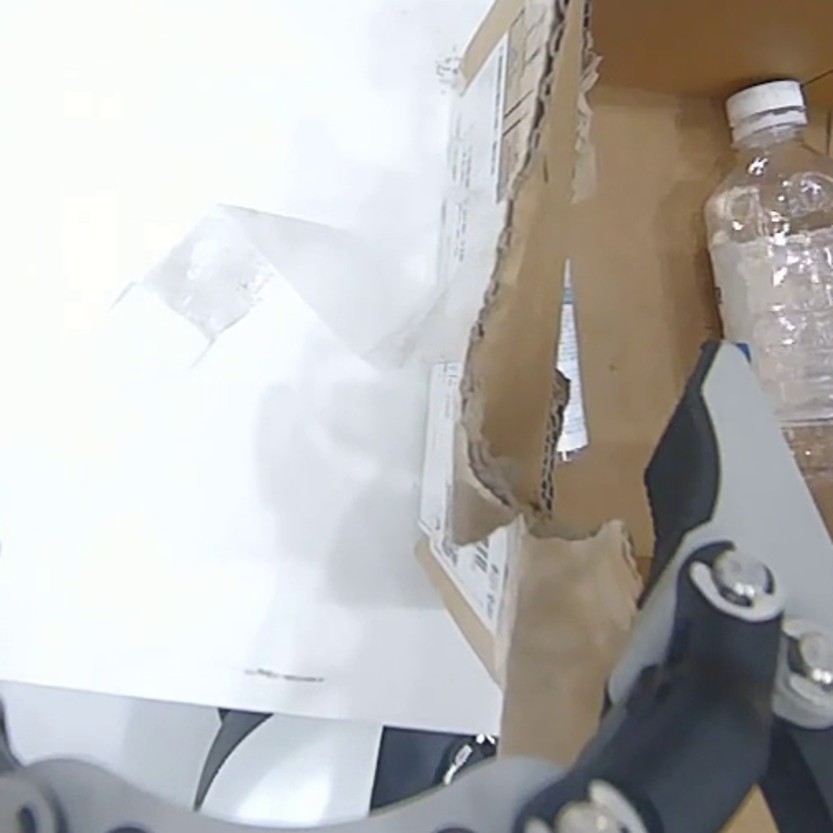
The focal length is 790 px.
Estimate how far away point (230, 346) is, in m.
0.37
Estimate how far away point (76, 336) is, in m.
0.37
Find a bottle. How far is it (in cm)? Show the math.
Location: (787, 209)
Edges: (771, 81), (822, 483)
Apparent size = √((822 − 771)² + (483 − 81)²) = 405 px
Real size ≈ 18.0 cm
Distance = focal length × real size ÷ apparent size = 790 × 18.0 ÷ 405 = 35.1 cm
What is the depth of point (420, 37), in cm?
37.7
